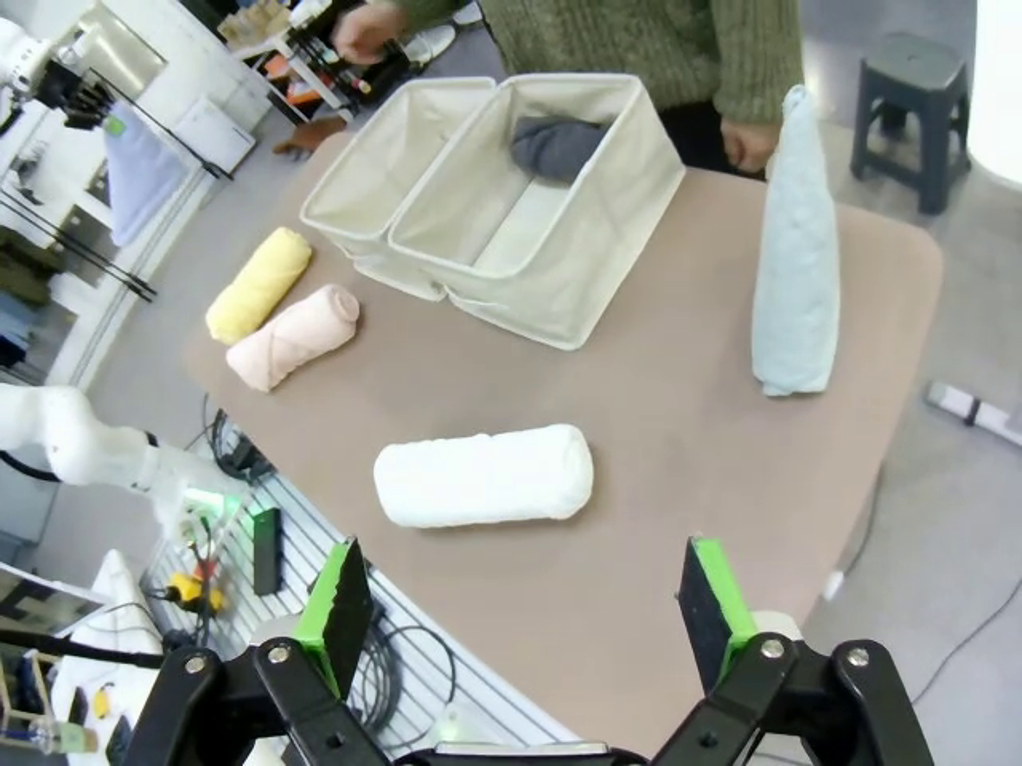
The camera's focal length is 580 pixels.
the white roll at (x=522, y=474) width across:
8.3 cm
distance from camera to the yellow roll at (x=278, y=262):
90.0 cm
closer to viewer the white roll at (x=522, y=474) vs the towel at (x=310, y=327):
the white roll
